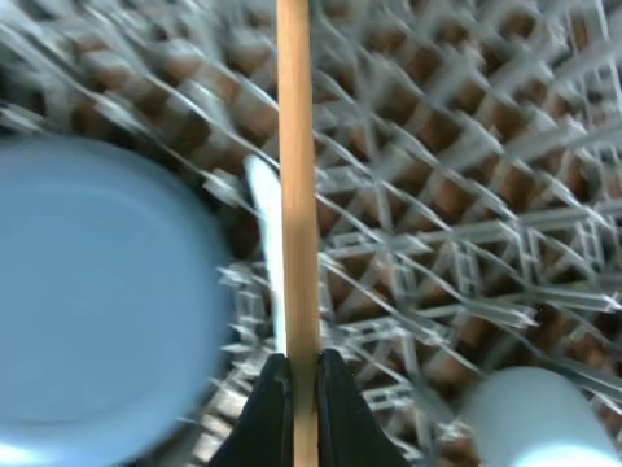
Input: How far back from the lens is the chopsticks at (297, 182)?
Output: 8.7 centimeters, roughly.
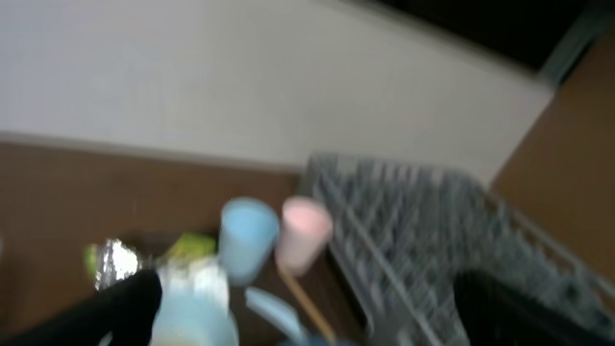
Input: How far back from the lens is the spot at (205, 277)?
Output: 36.8 centimeters, roughly.
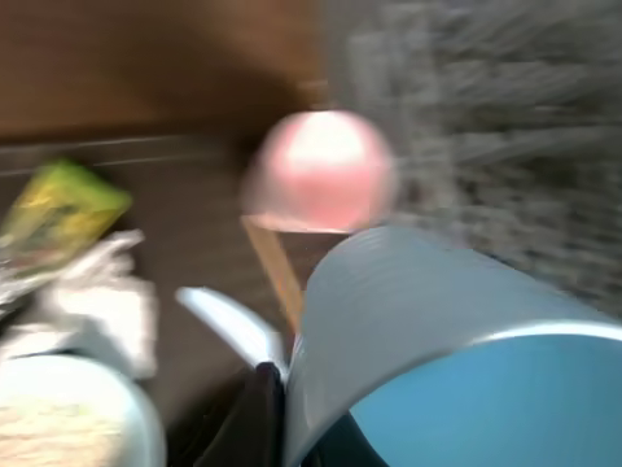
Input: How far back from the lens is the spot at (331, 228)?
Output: 25.9 centimeters, roughly.
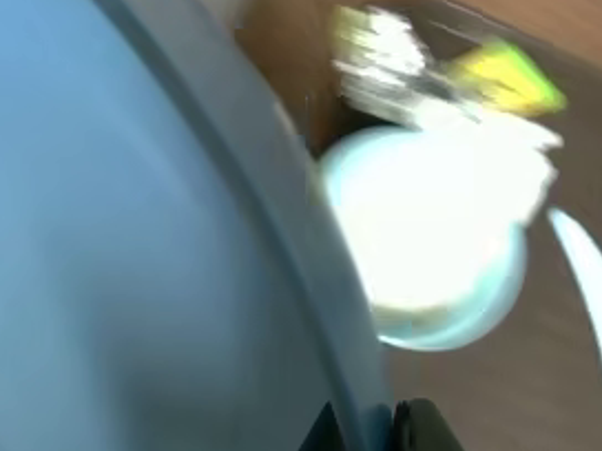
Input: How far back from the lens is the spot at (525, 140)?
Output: 42.7 centimeters, roughly.
